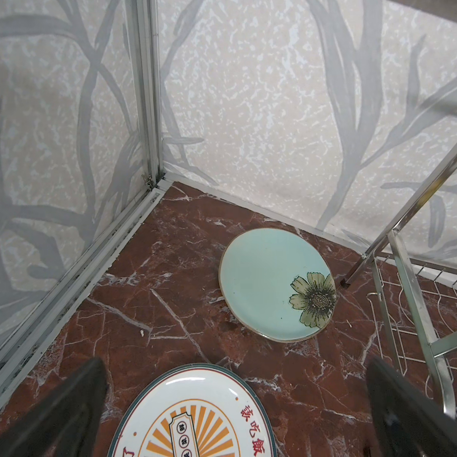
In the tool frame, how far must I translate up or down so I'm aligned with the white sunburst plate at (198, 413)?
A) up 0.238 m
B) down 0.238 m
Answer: B
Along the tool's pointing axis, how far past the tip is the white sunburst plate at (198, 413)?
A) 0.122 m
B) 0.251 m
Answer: A
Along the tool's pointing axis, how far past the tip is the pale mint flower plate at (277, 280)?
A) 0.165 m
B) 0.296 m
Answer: B
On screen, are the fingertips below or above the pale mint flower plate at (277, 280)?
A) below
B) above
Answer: A
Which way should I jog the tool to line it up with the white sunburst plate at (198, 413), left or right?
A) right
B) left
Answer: B
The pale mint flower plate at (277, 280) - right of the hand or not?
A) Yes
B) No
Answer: A
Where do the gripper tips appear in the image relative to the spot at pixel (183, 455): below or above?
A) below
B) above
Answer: B
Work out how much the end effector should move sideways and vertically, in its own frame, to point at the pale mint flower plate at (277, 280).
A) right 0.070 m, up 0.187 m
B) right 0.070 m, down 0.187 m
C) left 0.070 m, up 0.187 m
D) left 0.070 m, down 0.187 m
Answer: B
